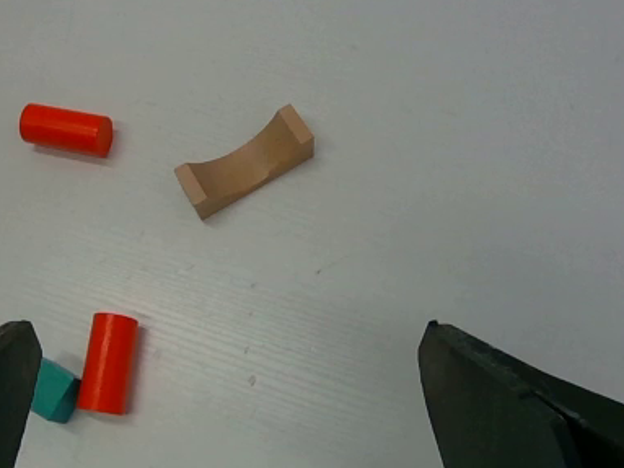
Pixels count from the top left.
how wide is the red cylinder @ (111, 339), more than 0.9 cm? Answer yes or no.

Yes.

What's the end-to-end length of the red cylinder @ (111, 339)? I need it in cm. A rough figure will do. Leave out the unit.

5

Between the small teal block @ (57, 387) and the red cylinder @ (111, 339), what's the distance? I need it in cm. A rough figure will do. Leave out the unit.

4

